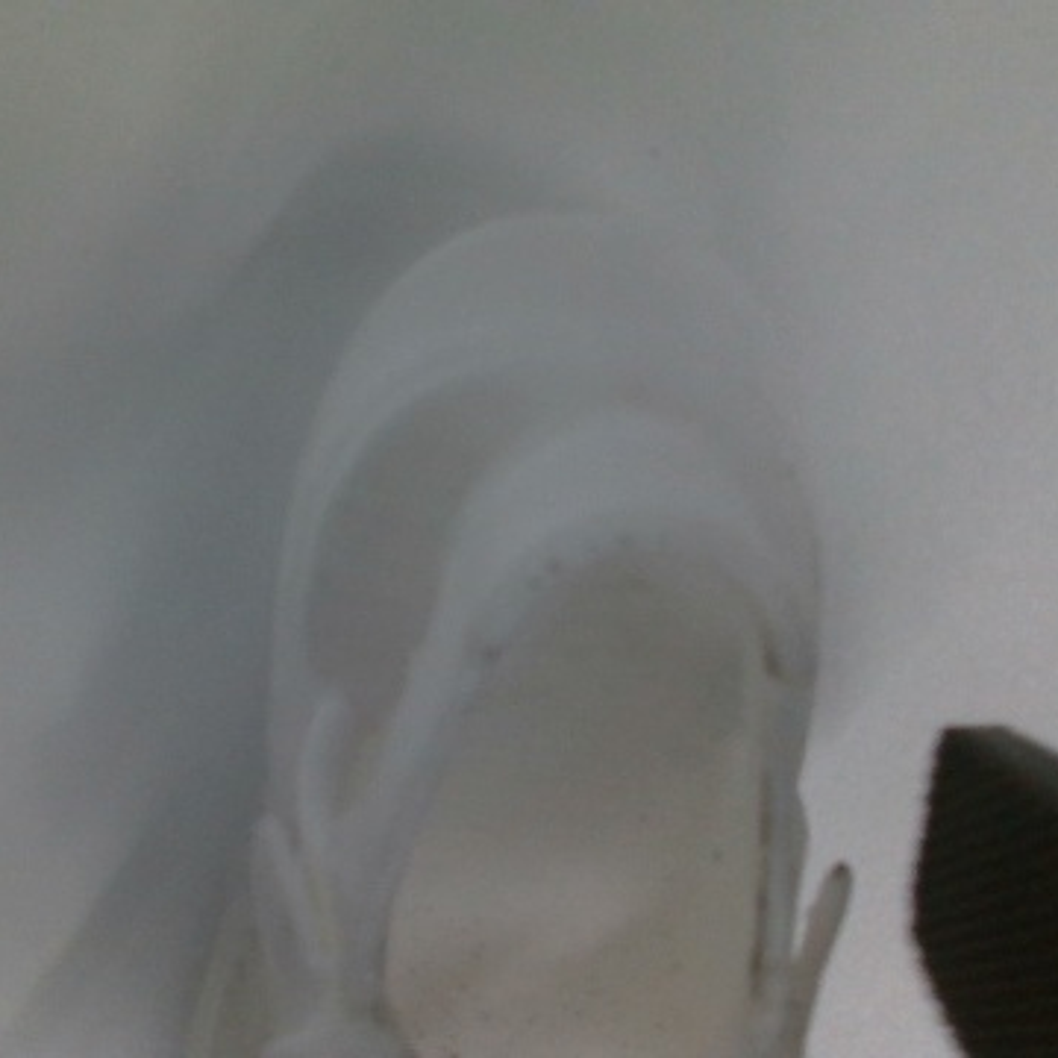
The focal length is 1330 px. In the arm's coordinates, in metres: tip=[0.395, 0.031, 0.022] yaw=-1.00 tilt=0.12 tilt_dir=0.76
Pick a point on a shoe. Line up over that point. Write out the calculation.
Shoe: at (559, 739)
Going straight down, the gripper lands at: (420, 778)
Offset right in the picture ≈ 0.014 m
Offset up in the picture ≈ 0.004 m
Picture right, in the arm's axes = (cos(yaw), sin(yaw)) = (cos(-1.00), sin(-1.00)) = (0.540, -0.841)
Picture up, in the arm's axes = (-sin(yaw), cos(yaw)) = (0.841, 0.540)
Move = offset right · picture right + offset up · picture up = 0.014 · (0.540, -0.841) + 0.004 · (0.841, 0.540) = (0.011, -0.010) m
Goal = tip + move = (0.395, 0.031) + (0.011, -0.010) = (0.406, 0.021) m
Length of the move = √(0.011² + (-0.010)²) = 0.015 m
Lined up before moving (within 0.02 m)? 0.015 < 0.02, so yes
